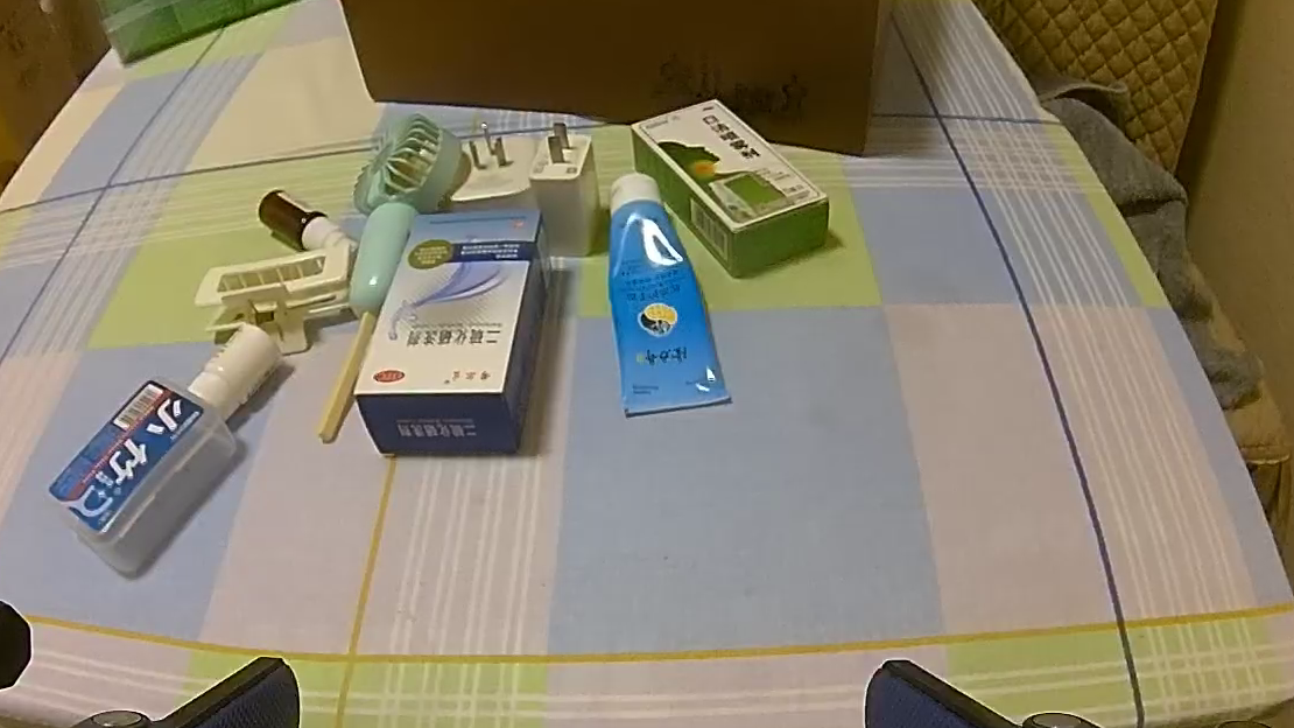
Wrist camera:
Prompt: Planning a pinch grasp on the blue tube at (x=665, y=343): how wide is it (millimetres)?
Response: 41 millimetres

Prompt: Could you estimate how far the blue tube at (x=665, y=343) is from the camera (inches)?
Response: 15.4 inches

